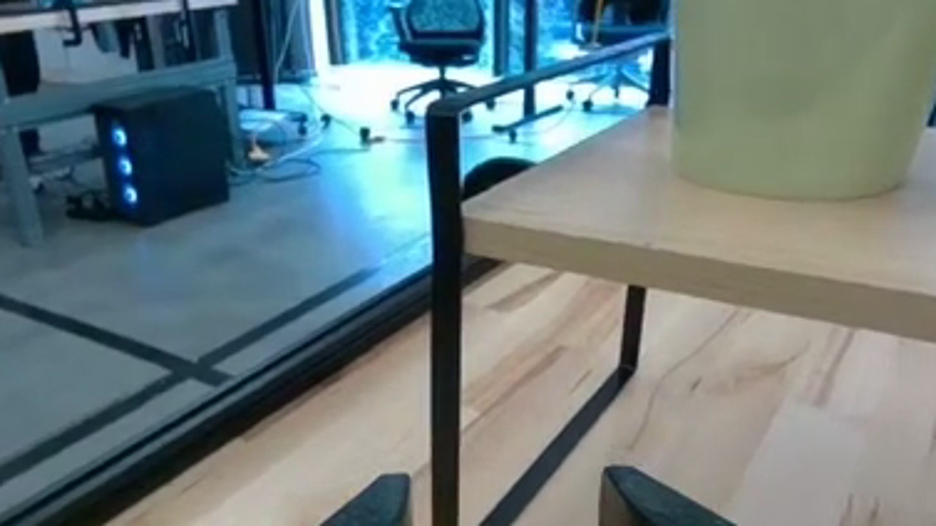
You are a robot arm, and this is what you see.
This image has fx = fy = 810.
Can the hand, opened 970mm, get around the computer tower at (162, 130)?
Yes
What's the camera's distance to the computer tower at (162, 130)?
318.0cm
